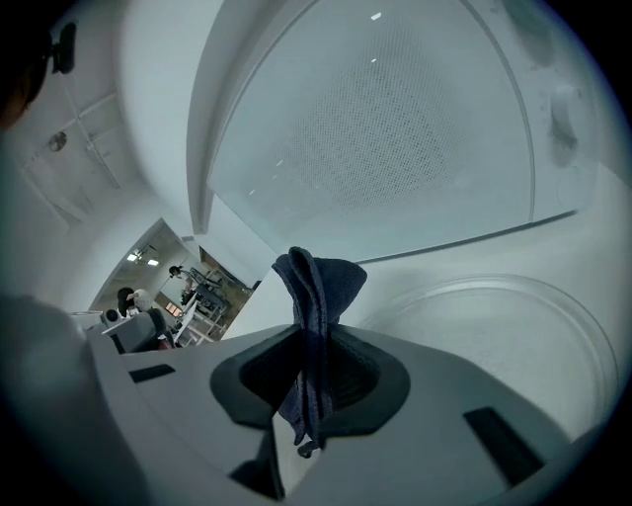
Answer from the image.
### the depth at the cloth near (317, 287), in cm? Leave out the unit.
9.7

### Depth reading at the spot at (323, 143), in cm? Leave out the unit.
11.3

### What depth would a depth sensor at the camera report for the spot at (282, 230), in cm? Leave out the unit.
23.0

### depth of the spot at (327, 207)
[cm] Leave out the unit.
16.4

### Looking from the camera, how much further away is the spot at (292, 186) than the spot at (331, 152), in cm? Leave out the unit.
4.3

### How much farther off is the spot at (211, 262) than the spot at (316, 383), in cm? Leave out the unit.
388.9

